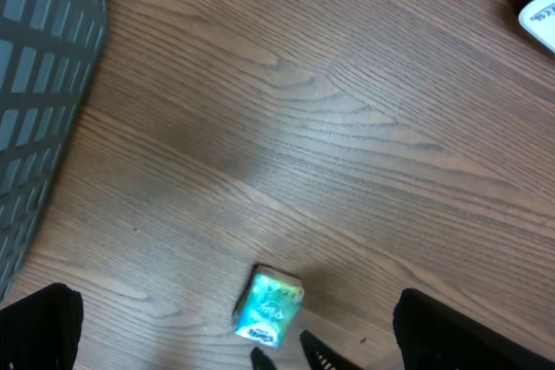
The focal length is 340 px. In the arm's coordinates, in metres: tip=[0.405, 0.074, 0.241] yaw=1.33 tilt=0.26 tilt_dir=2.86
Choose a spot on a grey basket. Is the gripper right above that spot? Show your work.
Grey basket: pixel (1, 54)
Spot straight below the gripper: (232, 171)
Gap right in the picture: about -0.112 m
Gap up in the picture: about 0.082 m
Picture right, in the arm's axes = (cos(yaw), sin(yaw)) = (cos(1.33), sin(1.33)) = (0.238, 0.971)
Picture up, in the arm's axes = (-sin(yaw), cos(yaw)) = (-0.971, 0.238)
Move = gap right * picture right + gap up * picture up = -0.112 * (0.238, 0.971) + 0.082 * (-0.971, 0.238) = (-0.106, -0.089) m
Goal = tip + move = (0.405, 0.074) + (-0.106, -0.089) = (0.299, -0.015) m
Length of the move = sqrt((-0.106)^2 + (-0.089)^2) = 0.138 m
Lined up (within 0.02 m)? 0.138 >= 0.02, so no
